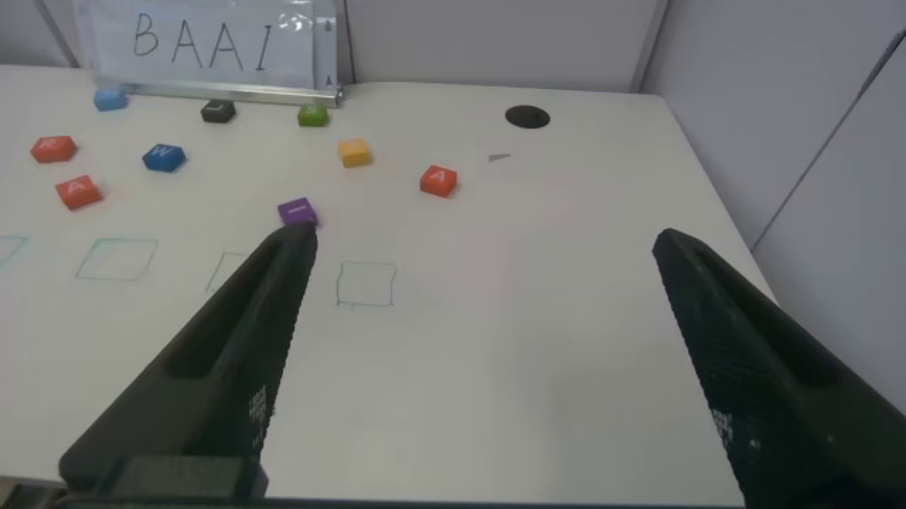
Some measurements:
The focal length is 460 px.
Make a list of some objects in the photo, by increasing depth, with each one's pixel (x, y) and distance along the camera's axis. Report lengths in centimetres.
1. purple letter block: [297, 209], 44.3 cm
2. red letter block: [79, 191], 45.1 cm
3. red letter block: [436, 180], 48.2 cm
4. blue letter block: [162, 157], 49.5 cm
5. red letter block: [58, 147], 50.2 cm
6. yellow letter block: [353, 153], 50.8 cm
7. green letter block: [309, 115], 56.3 cm
8. black letter block: [215, 110], 56.3 cm
9. blue letter block: [105, 99], 57.8 cm
10. small whiteboard: [283, 51], 58.9 cm

